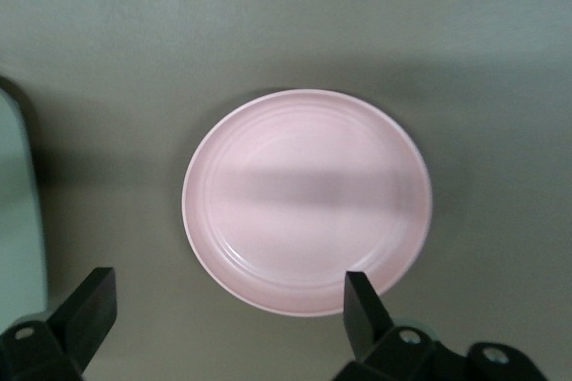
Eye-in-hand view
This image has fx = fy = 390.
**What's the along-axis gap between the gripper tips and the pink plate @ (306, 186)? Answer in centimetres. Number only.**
16.7

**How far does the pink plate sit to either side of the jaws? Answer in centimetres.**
right 5.4

